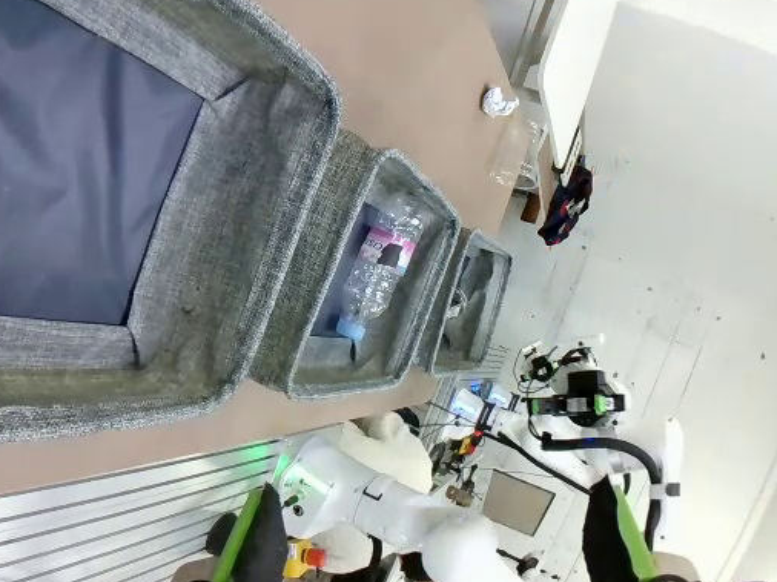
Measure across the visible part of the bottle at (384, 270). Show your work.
Real size ≈ 5.2 cm
Endpoints: (358, 258), (400, 277)
Size in pixels = √((400 − 358)² + (277 − 258)²) = 46 px
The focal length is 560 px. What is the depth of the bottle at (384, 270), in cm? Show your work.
Depth = focal length × real size ÷ size in pixels = 560 × 5.2 ÷ 46 = 63.3 cm
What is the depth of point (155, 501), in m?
0.678
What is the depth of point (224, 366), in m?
0.353
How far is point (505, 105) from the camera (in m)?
0.787
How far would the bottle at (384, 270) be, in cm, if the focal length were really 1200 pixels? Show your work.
Depth = focal length × real size ÷ size in pixels = 1200 × 5.2 ÷ 46 = 135.7 cm
